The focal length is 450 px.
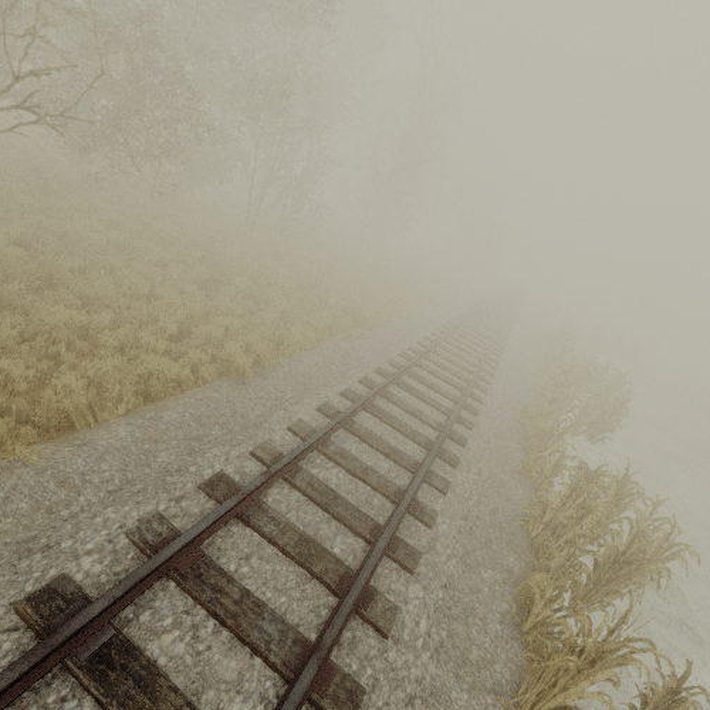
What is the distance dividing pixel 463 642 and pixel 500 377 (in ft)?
35.3

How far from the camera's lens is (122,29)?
12.5 metres

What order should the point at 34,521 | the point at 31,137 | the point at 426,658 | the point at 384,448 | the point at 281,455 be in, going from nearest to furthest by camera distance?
the point at 34,521 → the point at 426,658 → the point at 281,455 → the point at 384,448 → the point at 31,137

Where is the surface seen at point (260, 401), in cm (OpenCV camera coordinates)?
(-159, 76, 763)

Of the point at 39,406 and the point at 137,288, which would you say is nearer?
the point at 39,406

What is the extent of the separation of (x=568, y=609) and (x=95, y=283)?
978 centimetres

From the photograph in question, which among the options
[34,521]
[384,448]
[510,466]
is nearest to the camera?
[34,521]

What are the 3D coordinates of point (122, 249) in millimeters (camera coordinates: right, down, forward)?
(-6224, -2849, 11795)

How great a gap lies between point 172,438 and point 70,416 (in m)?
1.52

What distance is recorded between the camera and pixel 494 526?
7.47m

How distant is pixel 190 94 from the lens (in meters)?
13.8

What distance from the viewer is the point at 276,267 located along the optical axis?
1626 centimetres

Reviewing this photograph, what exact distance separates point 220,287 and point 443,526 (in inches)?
328

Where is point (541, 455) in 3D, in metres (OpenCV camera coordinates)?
(3.99, 2.11, 10.04)

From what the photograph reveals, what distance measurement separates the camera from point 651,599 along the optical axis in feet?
30.0

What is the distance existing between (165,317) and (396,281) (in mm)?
16952

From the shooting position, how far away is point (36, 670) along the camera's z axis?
306 cm

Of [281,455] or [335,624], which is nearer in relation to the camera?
[335,624]

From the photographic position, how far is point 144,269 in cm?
1080

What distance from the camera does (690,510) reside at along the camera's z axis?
47.3ft

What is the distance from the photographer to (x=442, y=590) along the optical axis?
18.4ft

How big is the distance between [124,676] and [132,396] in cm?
414
